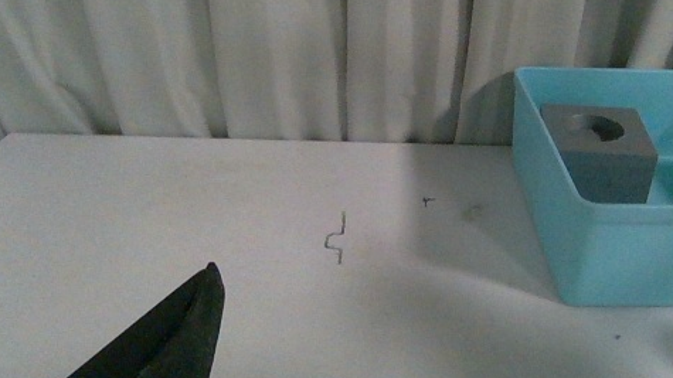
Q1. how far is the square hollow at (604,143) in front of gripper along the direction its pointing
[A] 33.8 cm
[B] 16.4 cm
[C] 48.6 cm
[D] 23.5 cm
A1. [A] 33.8 cm

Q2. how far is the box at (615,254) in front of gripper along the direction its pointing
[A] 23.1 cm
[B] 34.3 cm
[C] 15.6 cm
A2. [A] 23.1 cm

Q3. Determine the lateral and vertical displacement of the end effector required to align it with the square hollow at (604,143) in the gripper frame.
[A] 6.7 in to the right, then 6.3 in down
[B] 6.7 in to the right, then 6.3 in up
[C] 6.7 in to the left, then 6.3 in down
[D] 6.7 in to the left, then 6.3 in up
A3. [A] 6.7 in to the right, then 6.3 in down

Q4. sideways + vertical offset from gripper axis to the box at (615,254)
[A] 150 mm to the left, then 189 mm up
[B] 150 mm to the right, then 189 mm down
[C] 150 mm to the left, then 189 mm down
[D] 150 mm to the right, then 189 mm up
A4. [B] 150 mm to the right, then 189 mm down

